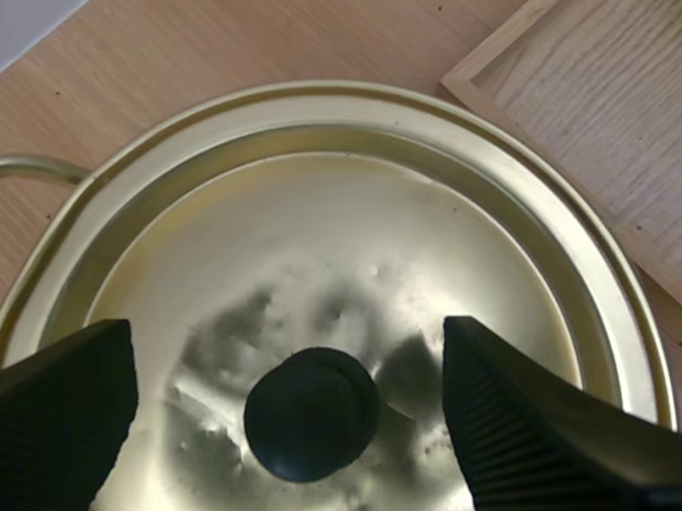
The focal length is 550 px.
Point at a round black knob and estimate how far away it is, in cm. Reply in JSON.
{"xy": [311, 413], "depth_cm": 10.7}
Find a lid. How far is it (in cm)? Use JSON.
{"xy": [476, 235], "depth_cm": 14.4}
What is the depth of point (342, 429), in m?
0.11
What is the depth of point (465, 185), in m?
0.15
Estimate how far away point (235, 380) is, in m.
0.13
